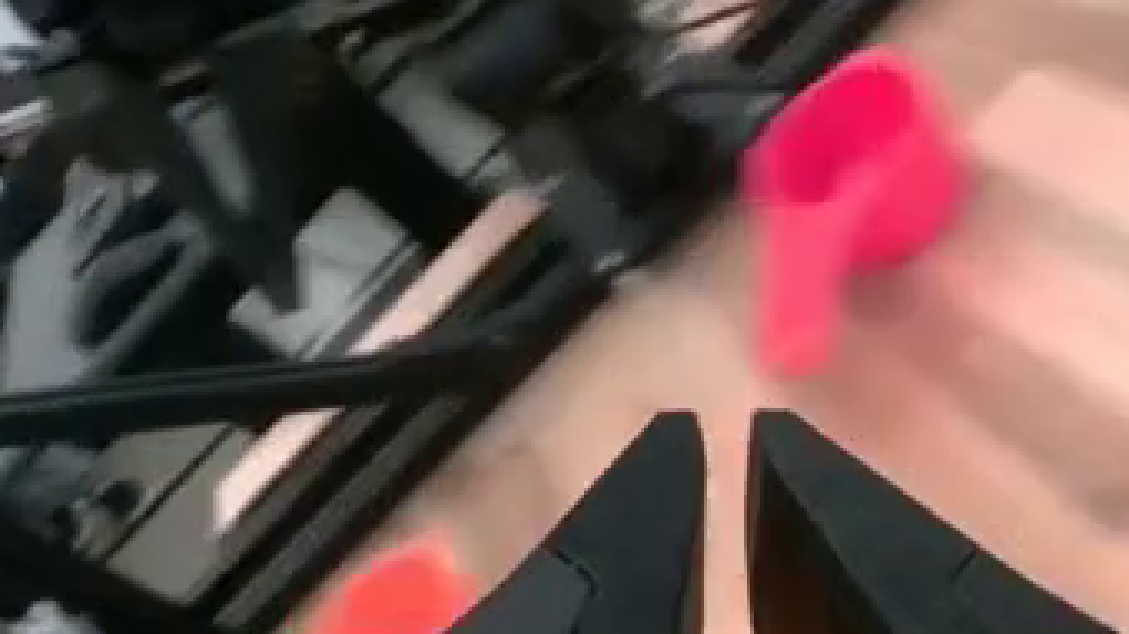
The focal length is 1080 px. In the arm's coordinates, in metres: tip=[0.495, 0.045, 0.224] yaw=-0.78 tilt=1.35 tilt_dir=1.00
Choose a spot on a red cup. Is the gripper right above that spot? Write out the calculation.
Red cup: at (858, 121)
Going straight down, the gripper lands: below the picture
Gap right in the picture ≈ -0.028 m
Gap up in the picture ≈ 0.321 m
Picture right, in the arm's axes = (cos(yaw), sin(yaw)) = (cos(-0.78), sin(-0.78)) = (0.711, -0.703)
Picture up, in the arm's axes = (-sin(yaw), cos(yaw)) = (0.703, 0.711)
Move = gap right · picture right + gap up · picture up = -0.028 · (0.711, -0.703) + 0.321 · (0.703, 0.711) = (0.206, 0.248) m
Target = tip + move = (0.495, 0.045) + (0.206, 0.248) = (0.701, 0.293) m
Distance to move = √(0.206² + 0.248²) = 0.322 m
Lined up (within 0.02 m)? 0.322 ≥ 0.02, so no
